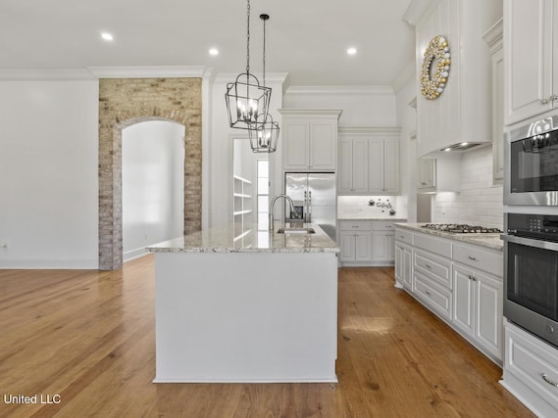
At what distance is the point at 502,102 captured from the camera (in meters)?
2.60

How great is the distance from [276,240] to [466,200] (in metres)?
2.49

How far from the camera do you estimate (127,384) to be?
2069mm

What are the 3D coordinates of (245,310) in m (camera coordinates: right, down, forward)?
(-0.21, 0.63, 2.05)

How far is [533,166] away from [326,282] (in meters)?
1.29

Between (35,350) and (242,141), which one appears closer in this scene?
(35,350)

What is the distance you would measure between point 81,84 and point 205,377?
5366 mm

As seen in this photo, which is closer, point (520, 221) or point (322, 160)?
point (520, 221)

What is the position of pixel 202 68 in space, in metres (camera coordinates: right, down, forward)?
(-1.21, -2.23, 5.26)

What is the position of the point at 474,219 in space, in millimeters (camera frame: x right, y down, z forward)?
(2073, 115, 3443)

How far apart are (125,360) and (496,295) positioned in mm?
2591

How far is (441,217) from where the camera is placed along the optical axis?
4.22m

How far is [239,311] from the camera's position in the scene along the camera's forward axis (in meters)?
2.05

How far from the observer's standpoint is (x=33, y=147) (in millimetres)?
5517

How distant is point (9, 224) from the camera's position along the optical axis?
552cm

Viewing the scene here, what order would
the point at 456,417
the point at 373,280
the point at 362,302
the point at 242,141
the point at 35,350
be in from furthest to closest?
the point at 242,141
the point at 373,280
the point at 362,302
the point at 35,350
the point at 456,417

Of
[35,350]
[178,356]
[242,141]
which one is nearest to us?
[178,356]

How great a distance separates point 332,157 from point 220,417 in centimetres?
441

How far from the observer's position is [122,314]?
11.0ft

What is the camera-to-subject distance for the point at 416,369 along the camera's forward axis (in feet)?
7.23

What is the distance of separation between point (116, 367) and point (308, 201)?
12.3 feet

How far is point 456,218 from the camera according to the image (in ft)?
12.5

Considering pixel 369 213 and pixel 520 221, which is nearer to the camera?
pixel 520 221
